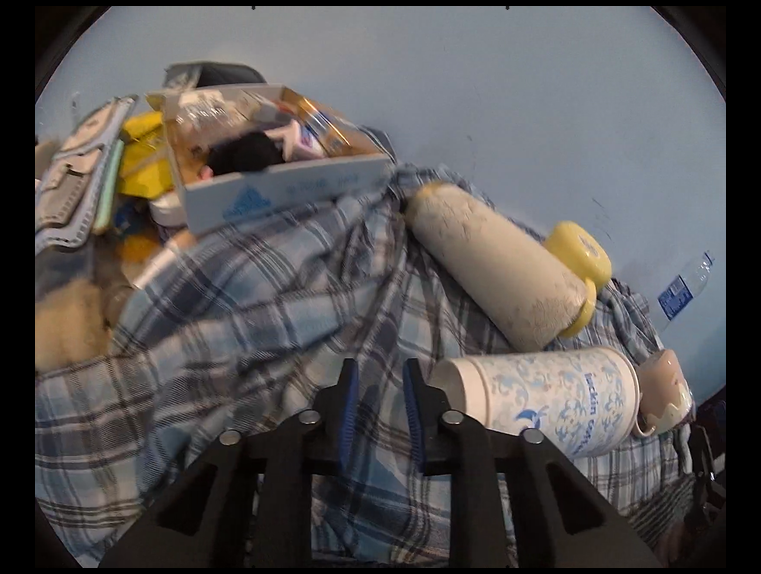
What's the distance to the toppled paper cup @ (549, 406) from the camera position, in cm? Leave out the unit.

10.0

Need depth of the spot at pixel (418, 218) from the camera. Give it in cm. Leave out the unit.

22.8

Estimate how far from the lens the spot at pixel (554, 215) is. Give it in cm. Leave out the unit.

36.3

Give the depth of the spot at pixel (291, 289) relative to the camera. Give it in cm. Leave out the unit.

14.8

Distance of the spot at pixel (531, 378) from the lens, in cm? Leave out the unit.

11.0

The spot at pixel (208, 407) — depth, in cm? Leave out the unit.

10.7

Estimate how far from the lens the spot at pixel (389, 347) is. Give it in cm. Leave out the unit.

16.7

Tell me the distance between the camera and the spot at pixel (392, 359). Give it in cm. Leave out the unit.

16.8

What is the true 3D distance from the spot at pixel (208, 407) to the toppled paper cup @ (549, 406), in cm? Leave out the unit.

16.9

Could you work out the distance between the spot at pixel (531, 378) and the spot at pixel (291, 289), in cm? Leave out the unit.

13.8

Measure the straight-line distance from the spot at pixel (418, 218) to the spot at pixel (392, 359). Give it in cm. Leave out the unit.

12.9

